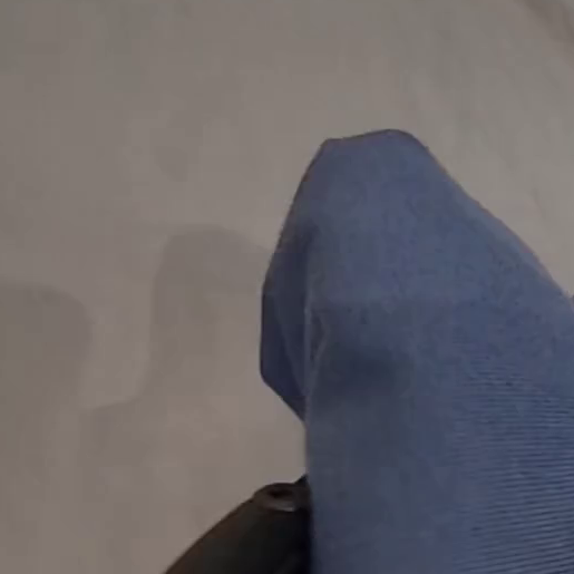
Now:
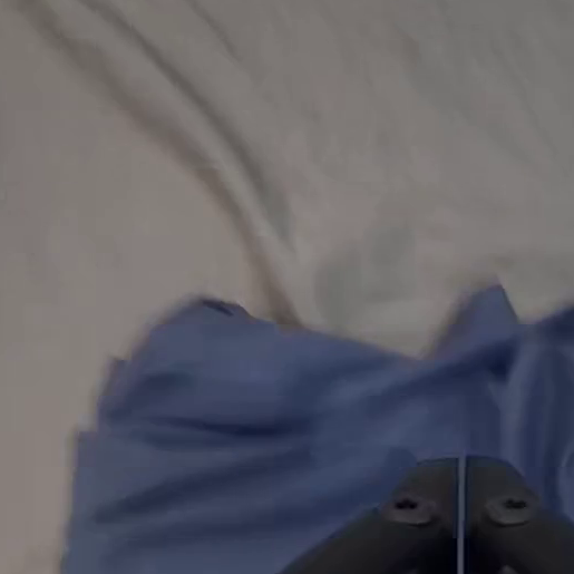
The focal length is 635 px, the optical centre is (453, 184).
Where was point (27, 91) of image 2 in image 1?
[449, 13]
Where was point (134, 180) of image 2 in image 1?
out of view
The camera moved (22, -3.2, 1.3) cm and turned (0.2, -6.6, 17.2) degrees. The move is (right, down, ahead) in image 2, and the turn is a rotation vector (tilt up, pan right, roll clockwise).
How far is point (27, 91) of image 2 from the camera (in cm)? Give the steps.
Same point in image 1: (449, 13)
Lens distortion: too large to triangulate
Depth ≈ 26.9 cm
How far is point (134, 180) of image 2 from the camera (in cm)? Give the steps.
Same point in image 1: out of view, so can't triangulate
Depth ≈ 25.1 cm
